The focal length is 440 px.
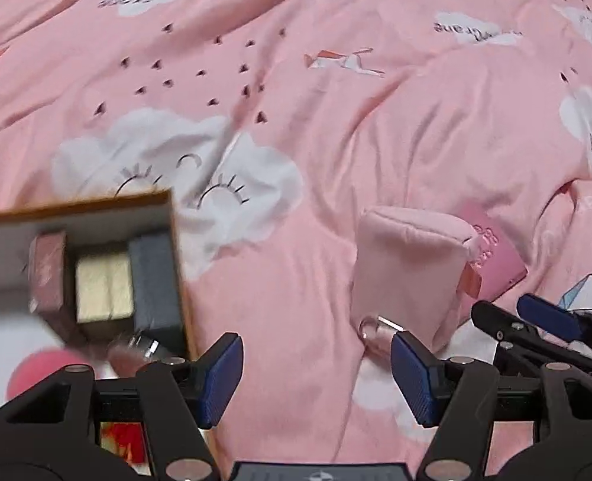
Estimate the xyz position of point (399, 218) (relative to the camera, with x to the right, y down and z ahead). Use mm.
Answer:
(75, -16, 313)

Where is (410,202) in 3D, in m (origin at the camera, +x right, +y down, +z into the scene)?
(0.104, -0.034, 0.391)

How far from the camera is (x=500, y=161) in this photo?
1.231 feet

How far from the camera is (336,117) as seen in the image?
442 millimetres

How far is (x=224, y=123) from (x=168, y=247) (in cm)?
17.1

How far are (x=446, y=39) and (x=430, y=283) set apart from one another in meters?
0.46

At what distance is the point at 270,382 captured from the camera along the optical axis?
332mm

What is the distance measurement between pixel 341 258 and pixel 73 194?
25.1 centimetres

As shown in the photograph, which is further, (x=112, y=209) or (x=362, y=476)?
(x=112, y=209)

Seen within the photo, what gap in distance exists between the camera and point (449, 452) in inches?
2.53

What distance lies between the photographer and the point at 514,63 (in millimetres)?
448

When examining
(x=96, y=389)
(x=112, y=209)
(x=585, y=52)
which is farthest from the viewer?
(x=585, y=52)

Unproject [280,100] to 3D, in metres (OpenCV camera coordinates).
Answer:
(-0.018, -0.147, 0.448)

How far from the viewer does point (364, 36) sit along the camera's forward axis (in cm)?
56.3

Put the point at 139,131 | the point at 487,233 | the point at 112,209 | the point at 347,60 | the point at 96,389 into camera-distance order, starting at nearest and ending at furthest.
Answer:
the point at 96,389 < the point at 112,209 < the point at 487,233 < the point at 139,131 < the point at 347,60

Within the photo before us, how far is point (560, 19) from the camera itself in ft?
2.24

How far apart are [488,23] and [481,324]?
622mm

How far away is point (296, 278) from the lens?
1.249 ft

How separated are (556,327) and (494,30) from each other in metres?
0.59

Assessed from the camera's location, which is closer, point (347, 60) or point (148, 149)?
point (148, 149)

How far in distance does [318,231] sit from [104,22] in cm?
43.1

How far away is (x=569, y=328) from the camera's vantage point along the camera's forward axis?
238 mm

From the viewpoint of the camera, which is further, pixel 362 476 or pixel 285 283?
pixel 285 283
